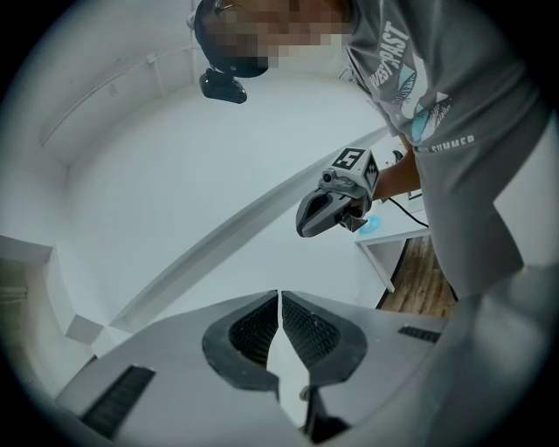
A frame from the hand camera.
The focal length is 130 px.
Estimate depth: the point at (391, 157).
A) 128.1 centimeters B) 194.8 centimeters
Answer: A)
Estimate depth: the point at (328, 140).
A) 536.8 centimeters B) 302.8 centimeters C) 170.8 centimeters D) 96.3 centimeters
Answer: D)
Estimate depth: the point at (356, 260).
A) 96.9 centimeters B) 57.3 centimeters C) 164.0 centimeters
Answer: A)
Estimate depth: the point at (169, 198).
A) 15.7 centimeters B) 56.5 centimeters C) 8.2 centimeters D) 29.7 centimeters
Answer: B)
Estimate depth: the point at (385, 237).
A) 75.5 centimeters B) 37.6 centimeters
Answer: A)
